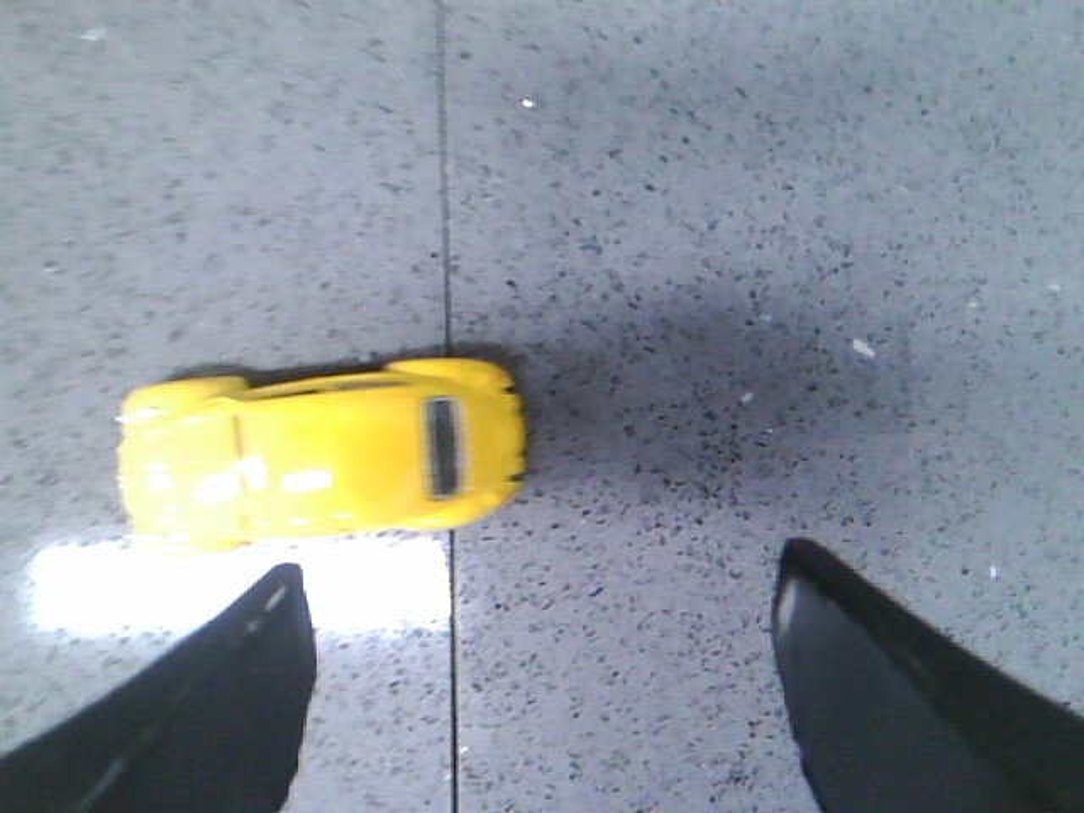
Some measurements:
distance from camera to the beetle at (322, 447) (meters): 0.202
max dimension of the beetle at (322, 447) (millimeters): 102
